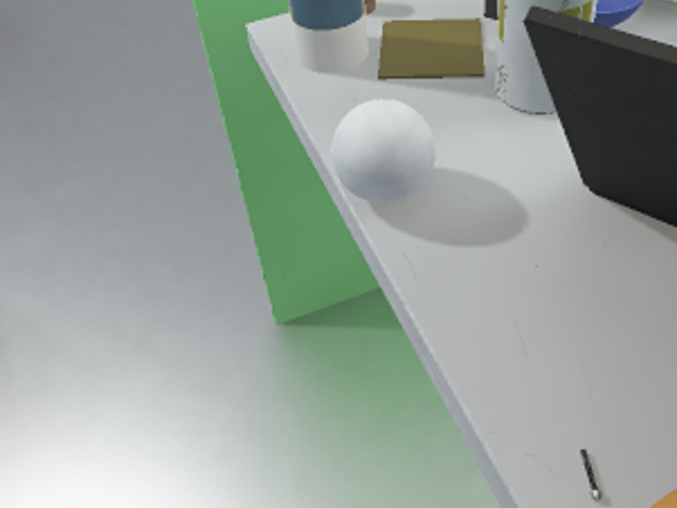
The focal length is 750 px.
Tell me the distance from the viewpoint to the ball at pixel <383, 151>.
About 44.6 cm.

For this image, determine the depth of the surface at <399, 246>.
About 46.8 cm.

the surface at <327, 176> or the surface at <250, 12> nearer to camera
The surface at <327, 176>.

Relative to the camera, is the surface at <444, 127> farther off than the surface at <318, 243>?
No.

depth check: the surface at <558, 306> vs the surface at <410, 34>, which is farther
The surface at <410, 34>.

